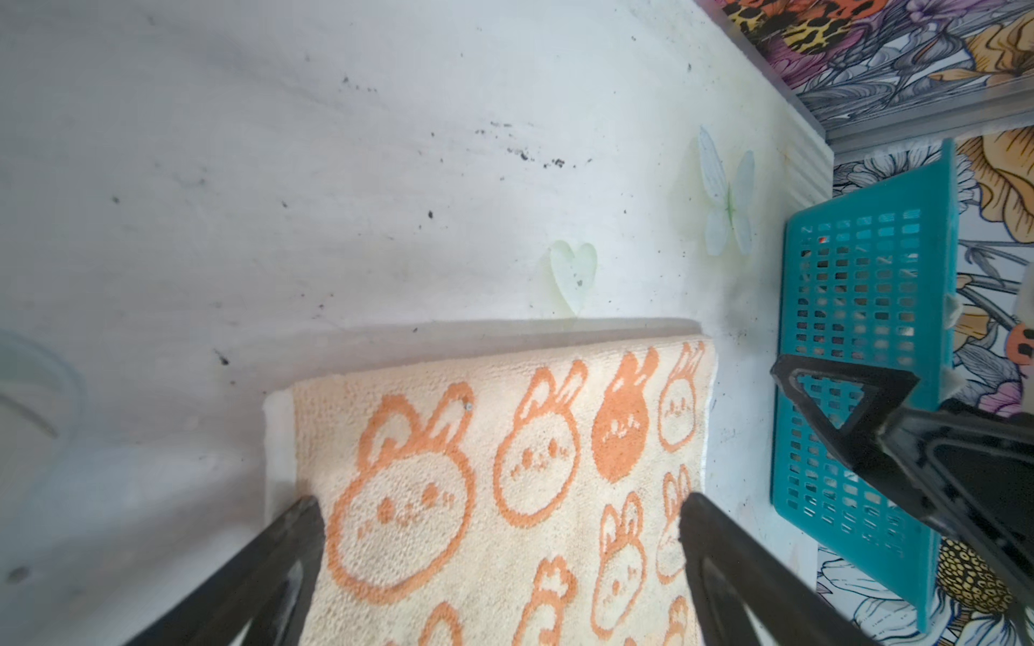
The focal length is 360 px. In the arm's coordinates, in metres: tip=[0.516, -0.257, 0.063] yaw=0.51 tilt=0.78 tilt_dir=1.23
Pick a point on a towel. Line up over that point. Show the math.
Towel: at (504, 475)
Spot straight below the gripper: (434, 472)
Gap right in the picture ≈ 0.030 m
Gap up in the picture ≈ -0.009 m
Picture right, in the arm's axes = (cos(yaw), sin(yaw)) = (cos(0.51), sin(0.51)) = (0.873, 0.488)
Picture up, in the arm's axes = (-sin(yaw), cos(yaw)) = (-0.488, 0.873)
Move = gap right * picture right + gap up * picture up = 0.030 * (0.873, 0.488) + (-0.009) * (-0.488, 0.873) = (0.031, 0.007) m
Goal = tip + move = (0.516, -0.257) + (0.031, 0.007) = (0.547, -0.250) m
Length of the move = sqrt(0.031^2 + 0.007^2) = 0.032 m
Lined up before the move (within 0.02 m)? 0.032 >= 0.02, so no
